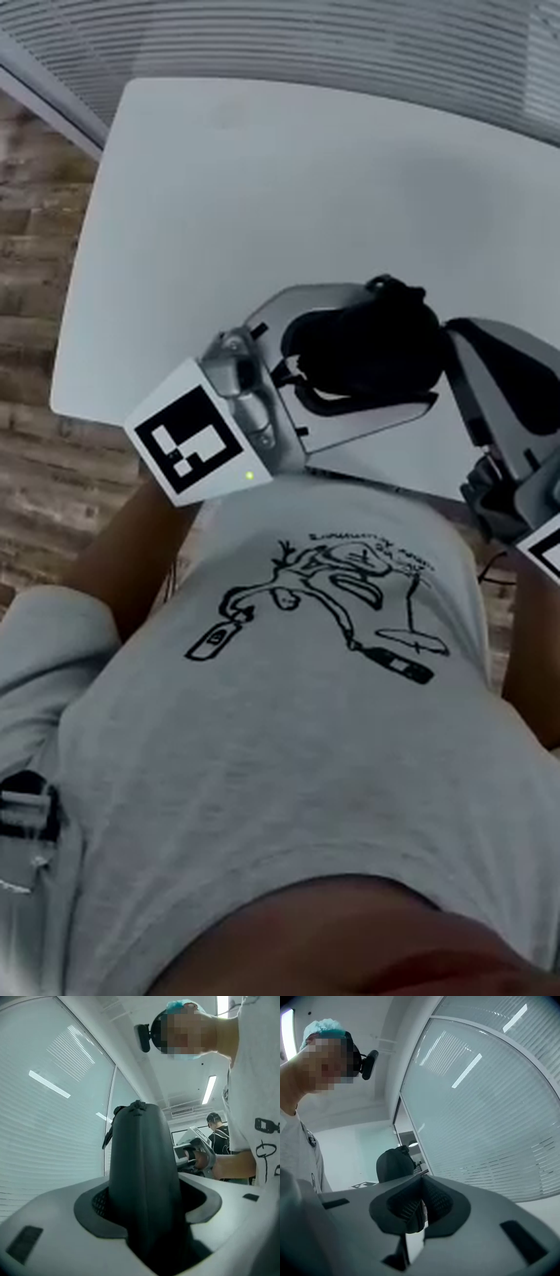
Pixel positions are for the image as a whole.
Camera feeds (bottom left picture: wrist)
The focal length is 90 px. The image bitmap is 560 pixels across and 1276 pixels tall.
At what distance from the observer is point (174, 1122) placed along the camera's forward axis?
382.4 cm

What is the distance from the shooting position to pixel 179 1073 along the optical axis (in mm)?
2153

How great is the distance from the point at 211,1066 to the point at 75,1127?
10.833 feet

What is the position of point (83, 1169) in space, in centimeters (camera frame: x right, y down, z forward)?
(-35.5, 20.8, 49.0)

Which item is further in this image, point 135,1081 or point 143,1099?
point 143,1099

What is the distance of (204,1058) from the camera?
1.47m

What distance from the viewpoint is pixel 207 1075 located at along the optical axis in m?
1.94

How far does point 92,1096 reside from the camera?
24.07 inches

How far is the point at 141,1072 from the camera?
2053 millimetres

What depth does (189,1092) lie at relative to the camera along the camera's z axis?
2.87m

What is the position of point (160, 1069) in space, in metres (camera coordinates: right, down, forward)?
(0.533, -1.916, 2.074)

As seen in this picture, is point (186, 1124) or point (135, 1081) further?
point (186, 1124)

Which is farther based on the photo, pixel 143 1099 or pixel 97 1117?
pixel 143 1099

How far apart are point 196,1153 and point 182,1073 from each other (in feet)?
9.92

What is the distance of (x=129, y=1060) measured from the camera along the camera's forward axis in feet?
4.56

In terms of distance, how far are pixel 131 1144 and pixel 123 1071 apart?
4.821 ft

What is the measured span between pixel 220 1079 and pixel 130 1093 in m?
3.08

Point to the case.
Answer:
[141,1159]
